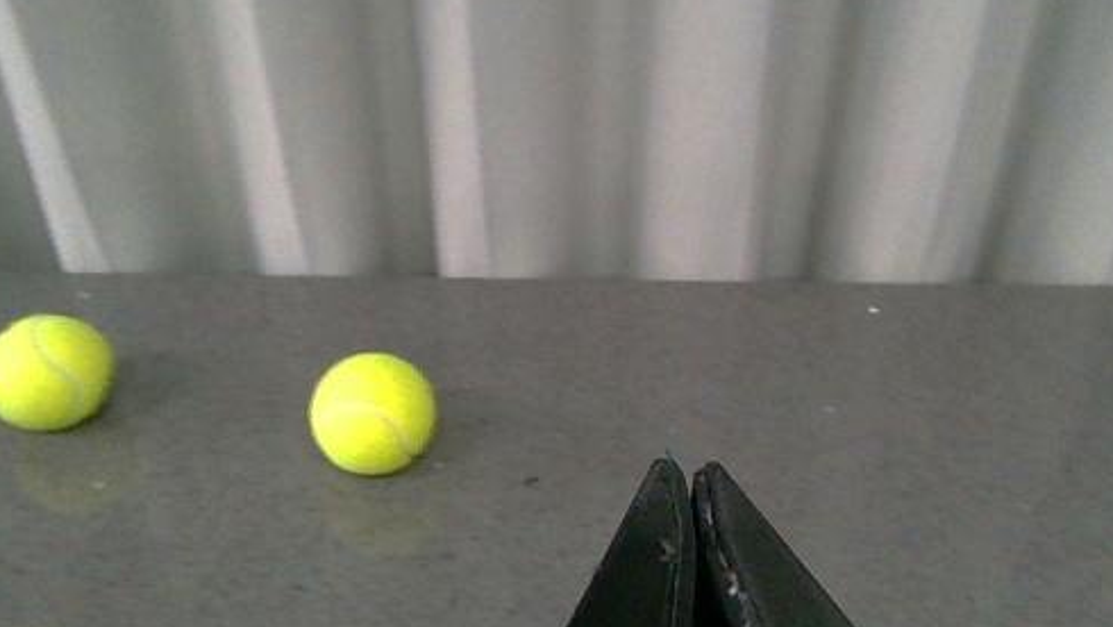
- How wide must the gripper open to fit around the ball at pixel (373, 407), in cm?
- 6.7 cm
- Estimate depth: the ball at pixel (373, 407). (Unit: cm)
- 48.3 cm
